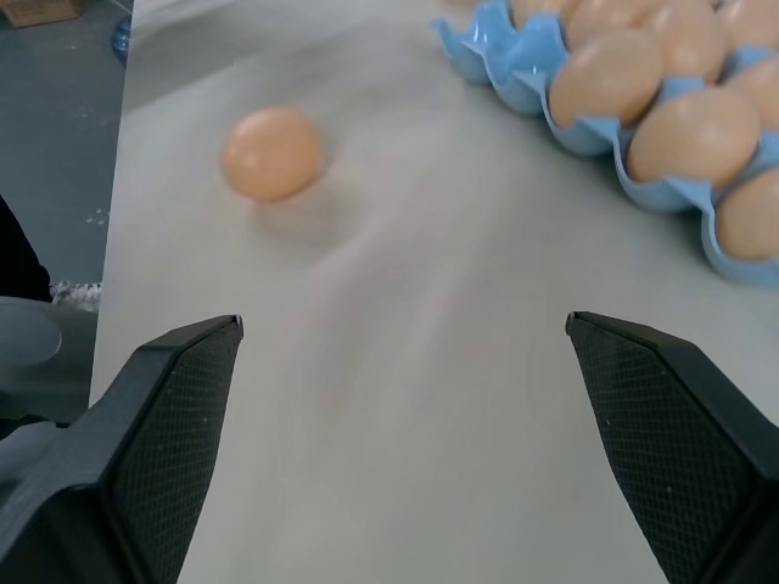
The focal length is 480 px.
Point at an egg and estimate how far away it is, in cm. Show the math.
Location: (701, 136)
Opposite edges: (691, 177), (697, 90)
Span in the image = sqrt((697 - 691)^2 + (177 - 90)^2) = 87 px
True span: about 3.4 cm
Distance = focal length * true span / span in the image = 480 * 3.4 / 87 = 18.8 cm
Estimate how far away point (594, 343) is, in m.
0.093
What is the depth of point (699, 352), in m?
0.073
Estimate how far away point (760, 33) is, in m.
0.226
